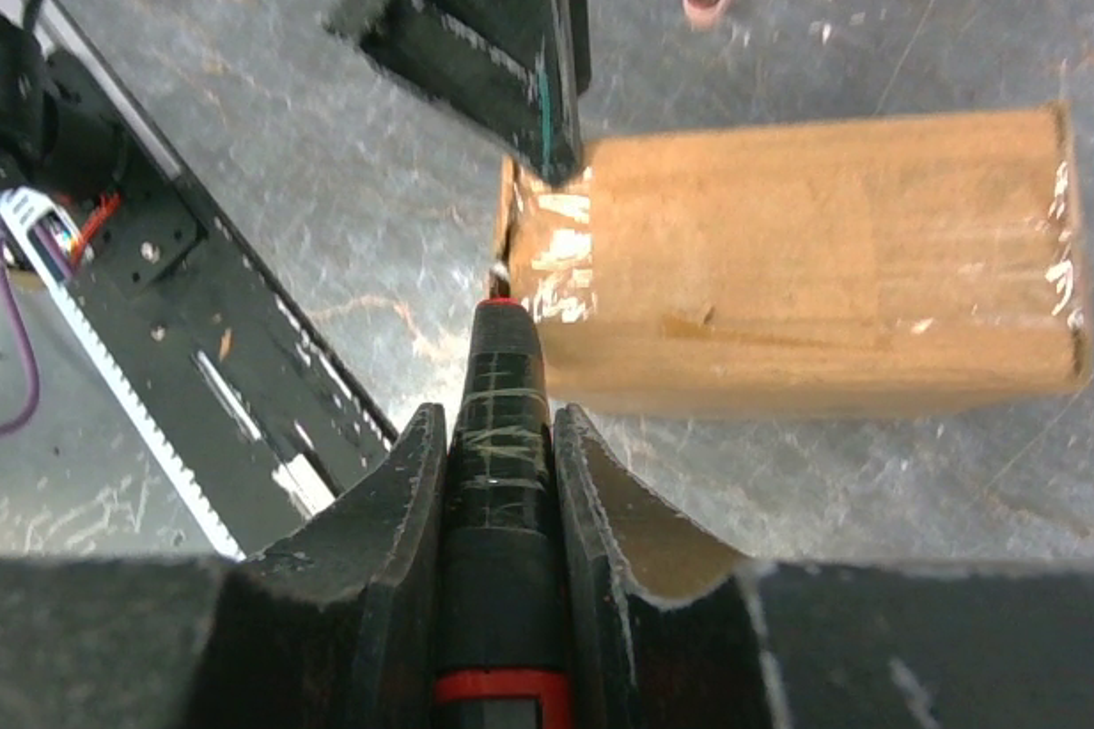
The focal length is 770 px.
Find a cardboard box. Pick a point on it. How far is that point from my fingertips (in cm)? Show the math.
Where the fingertips would meet: at (505, 418), depth ≈ 15.0 cm
Cardboard box: at (823, 268), depth ≈ 22.3 cm
Ahead = object depth − fingertip depth = 22.3 − 15.0 = 7.3 cm
Right of the fingertips ≈ 9.2 cm
Down from the fingertips ≈ -3.5 cm
Distance = √(ahead² + right² + down²) = √(7.3² + 9.2² + (-3.5)²) = 12.3 cm
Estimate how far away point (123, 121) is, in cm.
53.0
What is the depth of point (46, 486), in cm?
50.4
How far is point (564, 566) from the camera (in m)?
0.074
